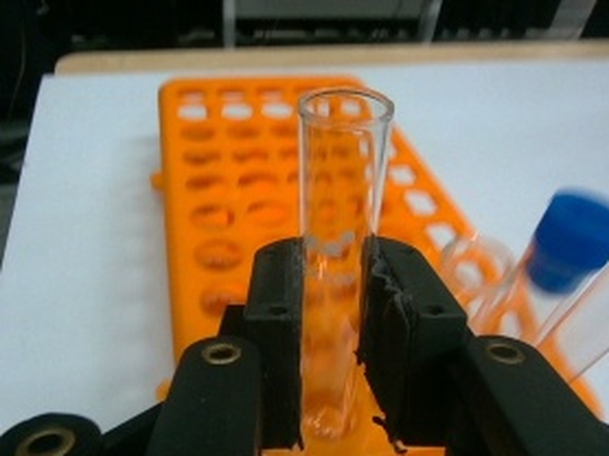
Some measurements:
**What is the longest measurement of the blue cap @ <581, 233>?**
2.2cm

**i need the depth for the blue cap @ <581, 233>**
9.4cm

